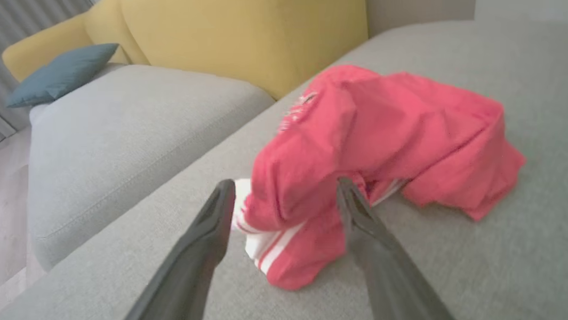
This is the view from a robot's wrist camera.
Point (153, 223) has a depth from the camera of 0.28 meters.
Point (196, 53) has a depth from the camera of 0.86 meters.
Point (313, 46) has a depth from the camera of 0.58 meters.
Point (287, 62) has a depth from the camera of 0.59 meters.
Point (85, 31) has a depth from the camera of 2.06 meters.
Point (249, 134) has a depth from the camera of 0.37 meters.
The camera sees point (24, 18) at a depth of 2.40 meters.
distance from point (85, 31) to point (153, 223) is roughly 2.56 meters
